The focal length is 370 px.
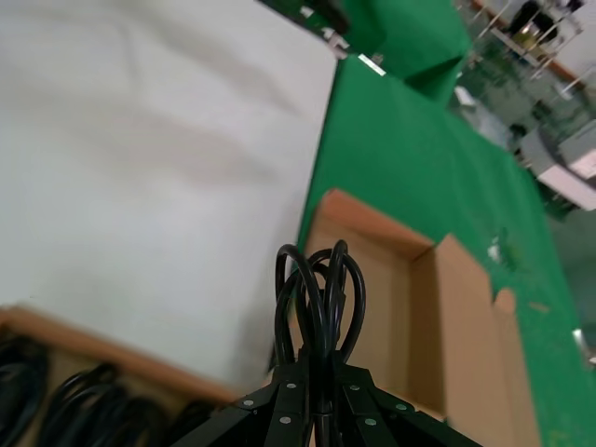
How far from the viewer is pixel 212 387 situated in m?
0.28

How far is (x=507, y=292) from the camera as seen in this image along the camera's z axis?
2.037 feet

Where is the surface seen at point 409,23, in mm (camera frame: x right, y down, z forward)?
(377, -697, 1247)

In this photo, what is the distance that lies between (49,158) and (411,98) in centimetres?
77.0

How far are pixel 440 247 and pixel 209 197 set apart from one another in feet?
1.10

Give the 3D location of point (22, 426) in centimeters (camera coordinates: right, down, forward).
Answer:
(-19.0, 13.8, 24.8)

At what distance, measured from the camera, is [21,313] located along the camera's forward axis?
0.813 ft

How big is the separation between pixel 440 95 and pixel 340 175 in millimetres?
1016

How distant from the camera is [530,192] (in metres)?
0.94

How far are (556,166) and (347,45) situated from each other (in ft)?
6.91

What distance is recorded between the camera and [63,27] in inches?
18.70

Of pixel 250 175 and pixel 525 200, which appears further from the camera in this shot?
pixel 525 200

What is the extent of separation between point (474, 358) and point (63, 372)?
1.495 ft

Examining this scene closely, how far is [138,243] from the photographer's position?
371mm

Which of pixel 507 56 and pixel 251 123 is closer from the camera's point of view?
pixel 251 123

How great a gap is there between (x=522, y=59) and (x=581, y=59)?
86.0cm

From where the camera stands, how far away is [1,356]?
0.25 m

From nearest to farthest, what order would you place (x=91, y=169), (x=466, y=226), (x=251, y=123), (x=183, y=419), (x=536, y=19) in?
1. (x=183, y=419)
2. (x=91, y=169)
3. (x=251, y=123)
4. (x=466, y=226)
5. (x=536, y=19)

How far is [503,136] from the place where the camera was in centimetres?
324.7

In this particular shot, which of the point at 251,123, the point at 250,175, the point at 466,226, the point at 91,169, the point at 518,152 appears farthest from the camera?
the point at 518,152

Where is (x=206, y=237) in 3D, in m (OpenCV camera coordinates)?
(-0.106, 0.013, 0.413)

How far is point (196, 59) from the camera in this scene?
57.4cm
